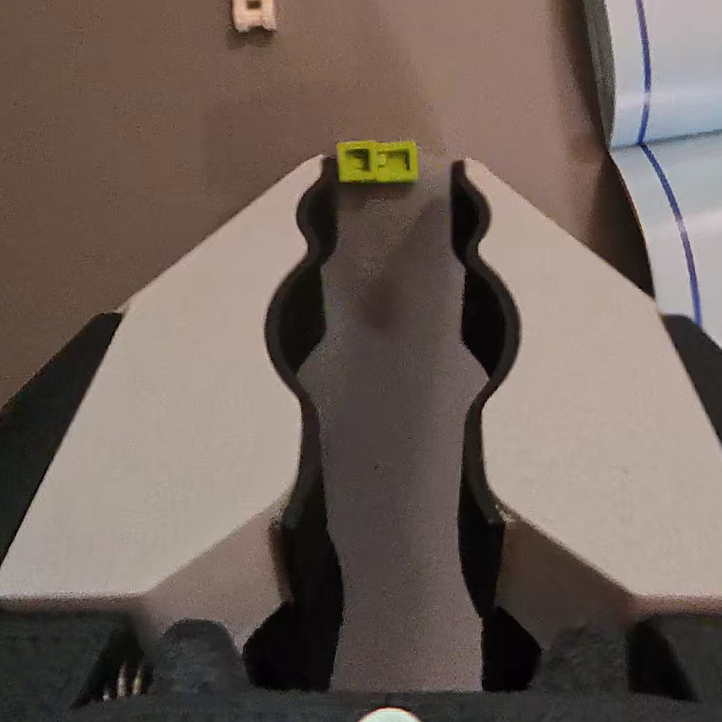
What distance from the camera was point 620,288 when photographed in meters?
0.098

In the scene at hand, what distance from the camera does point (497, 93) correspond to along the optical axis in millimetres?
152

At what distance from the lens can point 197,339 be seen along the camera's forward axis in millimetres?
93

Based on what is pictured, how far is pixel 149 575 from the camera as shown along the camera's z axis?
70 millimetres

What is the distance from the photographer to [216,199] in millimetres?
157

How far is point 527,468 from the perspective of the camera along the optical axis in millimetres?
77

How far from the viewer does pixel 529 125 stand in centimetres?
15.3

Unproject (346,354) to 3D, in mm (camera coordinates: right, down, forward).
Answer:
(-3, -3, 163)

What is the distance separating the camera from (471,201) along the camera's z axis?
0.390 feet

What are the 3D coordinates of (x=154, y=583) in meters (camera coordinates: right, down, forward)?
(-0.017, 0.018, 0.070)

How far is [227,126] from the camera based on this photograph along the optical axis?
0.506 feet
